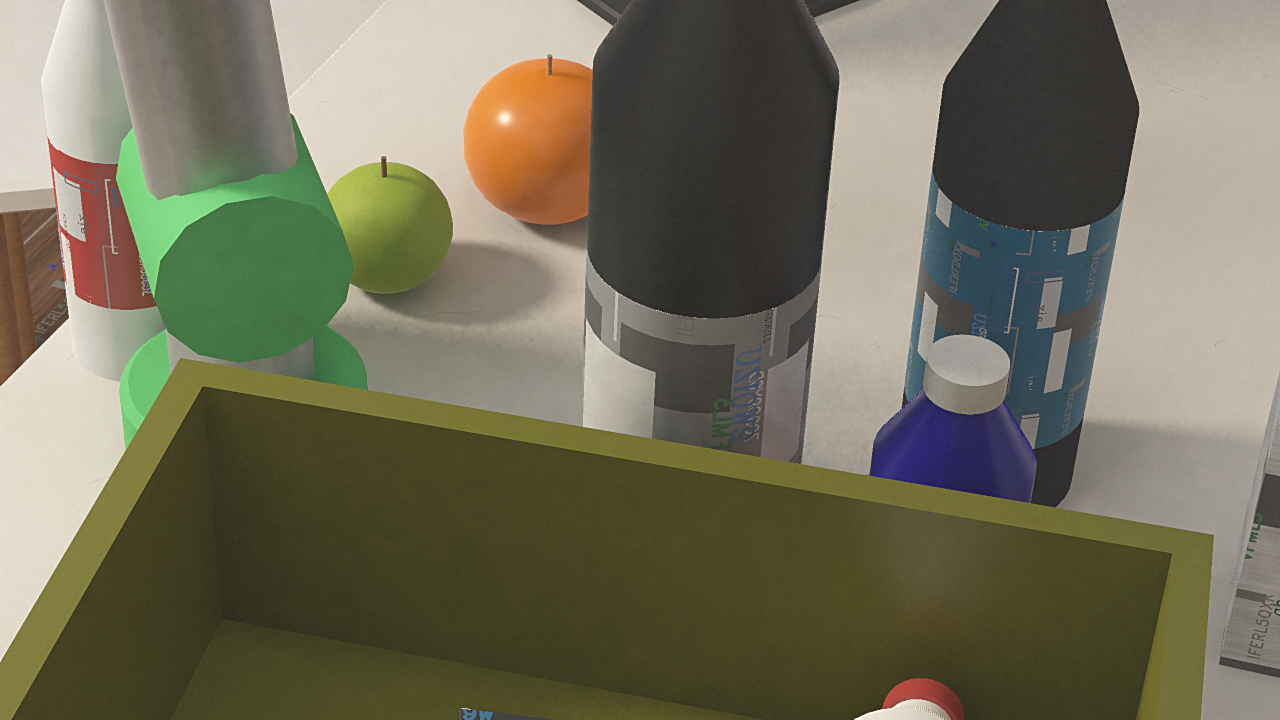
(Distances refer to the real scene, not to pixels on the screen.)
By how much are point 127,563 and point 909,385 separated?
1.141 feet

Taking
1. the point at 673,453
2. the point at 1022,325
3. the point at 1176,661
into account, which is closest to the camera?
the point at 1176,661

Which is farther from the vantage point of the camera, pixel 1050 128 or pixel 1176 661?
pixel 1050 128

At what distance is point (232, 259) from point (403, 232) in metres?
0.170

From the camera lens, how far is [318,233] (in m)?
1.019

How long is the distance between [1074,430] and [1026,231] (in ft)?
0.385

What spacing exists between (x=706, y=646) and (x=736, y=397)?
0.095 metres

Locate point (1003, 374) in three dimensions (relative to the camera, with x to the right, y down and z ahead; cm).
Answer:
(13.0, 0.5, 93.9)

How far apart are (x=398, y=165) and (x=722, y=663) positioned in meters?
0.323

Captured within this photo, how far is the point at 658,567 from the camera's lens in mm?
966

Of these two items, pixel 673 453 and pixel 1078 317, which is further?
pixel 1078 317

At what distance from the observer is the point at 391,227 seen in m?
1.173

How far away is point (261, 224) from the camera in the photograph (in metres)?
1.008

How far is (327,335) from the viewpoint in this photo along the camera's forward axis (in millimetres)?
1127

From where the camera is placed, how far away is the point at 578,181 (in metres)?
1.218

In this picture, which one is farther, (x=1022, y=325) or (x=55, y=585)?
(x=1022, y=325)

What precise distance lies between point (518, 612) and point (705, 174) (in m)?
0.194

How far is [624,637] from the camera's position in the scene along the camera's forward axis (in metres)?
0.991

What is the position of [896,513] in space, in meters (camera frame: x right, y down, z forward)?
(0.090, 0.054, 0.925)

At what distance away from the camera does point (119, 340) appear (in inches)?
44.79

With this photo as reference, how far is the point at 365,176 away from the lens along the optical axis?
118.6 cm

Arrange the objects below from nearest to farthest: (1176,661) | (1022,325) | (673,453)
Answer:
1. (1176,661)
2. (673,453)
3. (1022,325)

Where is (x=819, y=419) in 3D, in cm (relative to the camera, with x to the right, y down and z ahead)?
(7.9, 2.6, 115.0)
